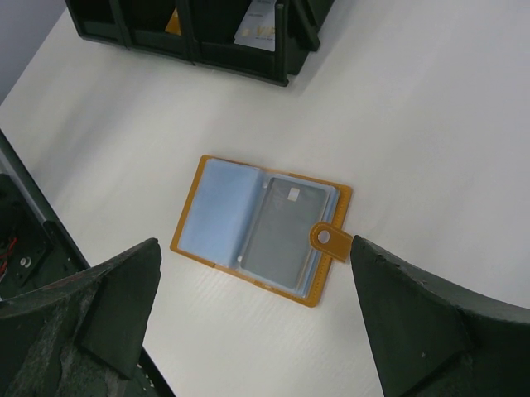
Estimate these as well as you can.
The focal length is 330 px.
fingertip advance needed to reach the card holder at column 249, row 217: 10 cm
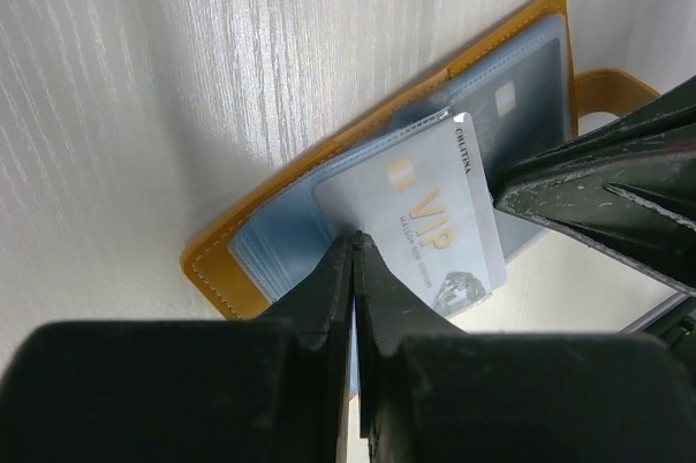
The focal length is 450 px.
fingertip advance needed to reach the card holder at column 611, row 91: 7 cm
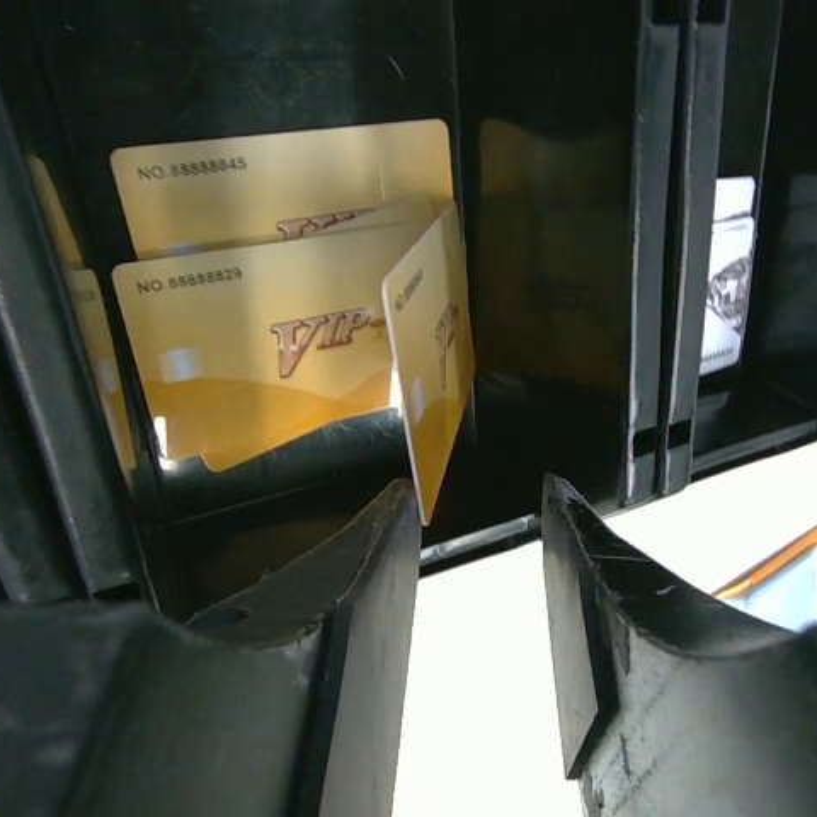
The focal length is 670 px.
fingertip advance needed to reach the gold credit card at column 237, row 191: 7 cm
